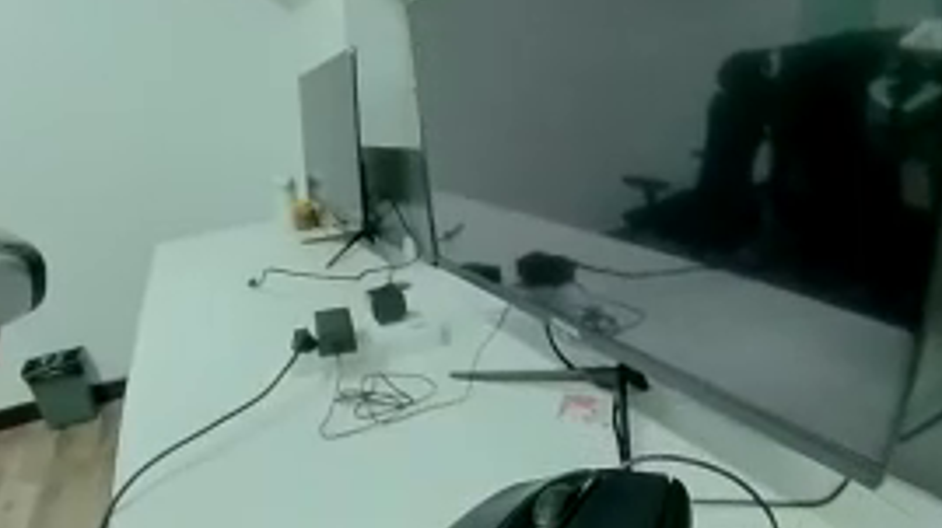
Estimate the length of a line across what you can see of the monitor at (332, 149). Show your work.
Actual size ≈ 38.4 cm
Edge pixels: (326, 62), (338, 222)
Apparent size = √((338 − 326)² + (222 − 62)²) = 160 px
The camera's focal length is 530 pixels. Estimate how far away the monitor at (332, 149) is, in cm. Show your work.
Depth = focal length × actual size / apparent size = 530 × 38.4 / 160 = 127.2 cm
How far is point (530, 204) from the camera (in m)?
0.514
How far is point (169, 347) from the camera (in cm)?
80.1
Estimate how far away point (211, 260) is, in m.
1.366
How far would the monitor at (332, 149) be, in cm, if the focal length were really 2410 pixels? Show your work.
Depth = focal length × actual size / apparent size = 2410 × 38.4 / 160 = 578.4 cm
